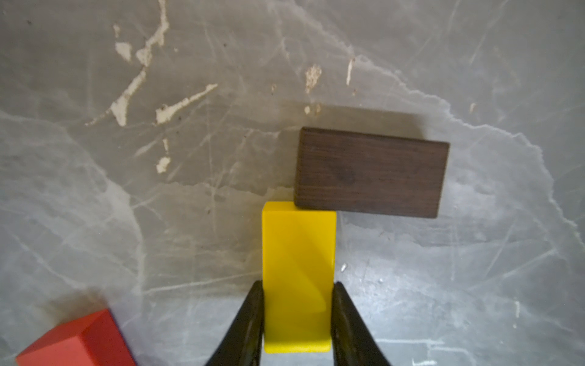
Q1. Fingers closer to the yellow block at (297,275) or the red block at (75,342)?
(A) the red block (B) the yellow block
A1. B

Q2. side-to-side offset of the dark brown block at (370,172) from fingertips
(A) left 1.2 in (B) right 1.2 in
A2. B

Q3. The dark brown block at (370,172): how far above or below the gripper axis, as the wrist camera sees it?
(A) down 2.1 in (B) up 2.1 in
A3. B

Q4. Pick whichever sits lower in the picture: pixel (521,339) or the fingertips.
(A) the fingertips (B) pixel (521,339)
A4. B

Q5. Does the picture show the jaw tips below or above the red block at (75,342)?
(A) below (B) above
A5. B

